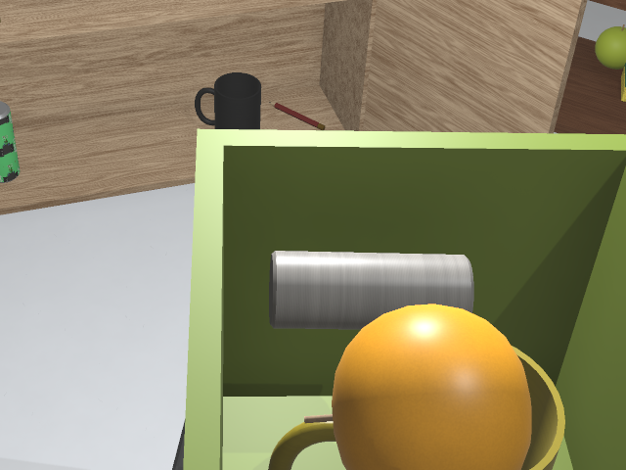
What is the Euclidean distance between the cylinder at x=361, y=286 and point x=168, y=111, in centimeters?

Around 156.3 centimetres

What is the Euclidean distance between point x=539, y=314 and point x=256, y=462, in centimeters?

Around 15.9 centimetres

What is the Euclidean distance between point x=590, y=91 and point x=253, y=429, in centimeters?

Around 125.6 centimetres

